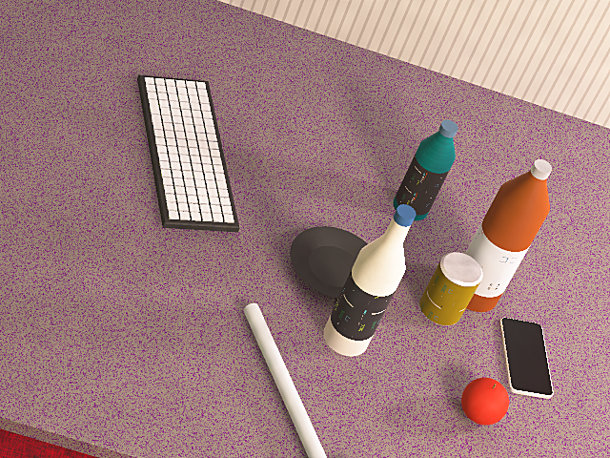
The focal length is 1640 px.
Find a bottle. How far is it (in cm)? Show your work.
Location: (369, 288)
Opposite edges: (351, 268), (395, 290)
Size in the image = sqrt((395 - 351)^2 + (290 - 268)^2) = 49 px
Actual size: about 7.5 cm
Distance = focal length * actual size / size in the image = 1640 * 7.5 / 49 = 251.0 cm
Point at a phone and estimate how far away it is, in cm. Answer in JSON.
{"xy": [525, 358], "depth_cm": 272.2}
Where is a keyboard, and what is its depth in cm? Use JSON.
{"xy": [187, 155], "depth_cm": 280.9}
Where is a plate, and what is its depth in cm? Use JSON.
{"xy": [325, 258], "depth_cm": 275.2}
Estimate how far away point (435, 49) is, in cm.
315.7
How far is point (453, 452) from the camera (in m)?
2.548
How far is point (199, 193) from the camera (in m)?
2.752
